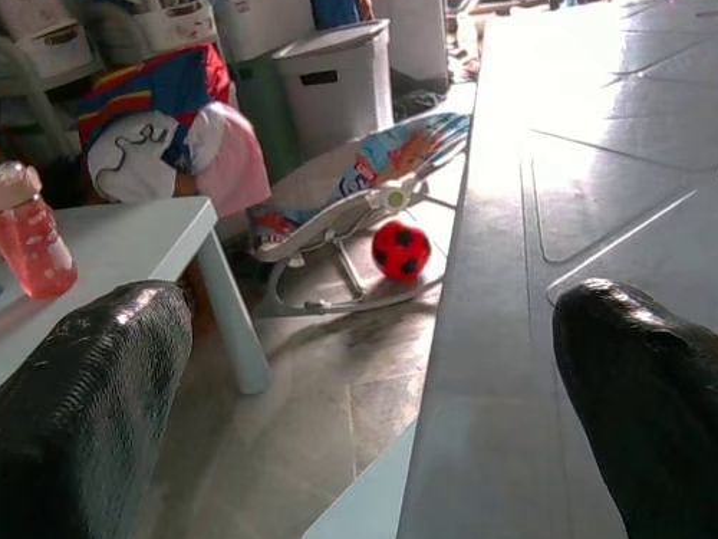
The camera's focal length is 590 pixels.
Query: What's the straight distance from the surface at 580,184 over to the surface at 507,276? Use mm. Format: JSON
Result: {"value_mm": 80}
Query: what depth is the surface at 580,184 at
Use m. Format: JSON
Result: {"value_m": 0.258}
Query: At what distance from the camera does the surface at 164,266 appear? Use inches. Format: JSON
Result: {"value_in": 34.4}
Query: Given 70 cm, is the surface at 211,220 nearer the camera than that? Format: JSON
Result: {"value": false}
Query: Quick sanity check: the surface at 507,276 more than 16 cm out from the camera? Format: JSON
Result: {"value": true}
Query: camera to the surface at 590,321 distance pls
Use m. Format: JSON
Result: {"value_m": 0.092}
